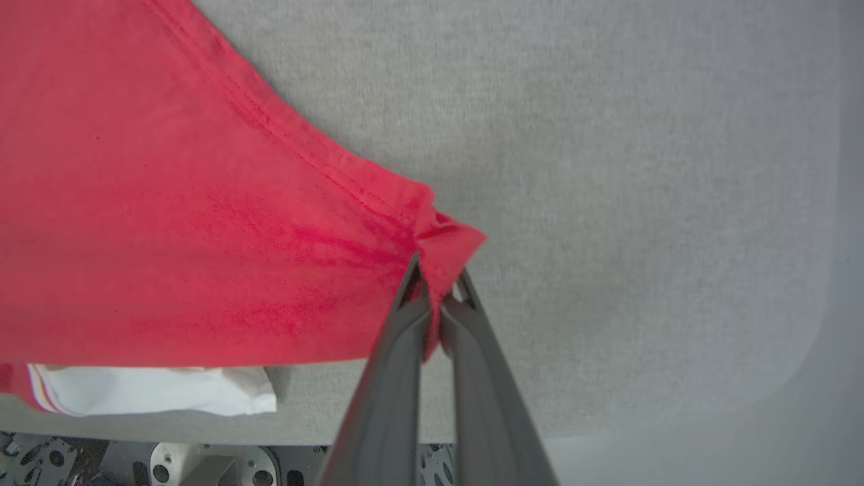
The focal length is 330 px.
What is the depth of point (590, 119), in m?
0.168
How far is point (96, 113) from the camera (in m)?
0.160
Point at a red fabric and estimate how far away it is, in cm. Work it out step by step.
Location: (211, 240)
Edges: (241, 58), (241, 364)
Span in the image = 364 - 58 = 306 px
Real span ≈ 15.6 cm
Depth = focal length * real span / span in the image = 330 * 15.6 / 306 = 16.8 cm
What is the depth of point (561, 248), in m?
0.174
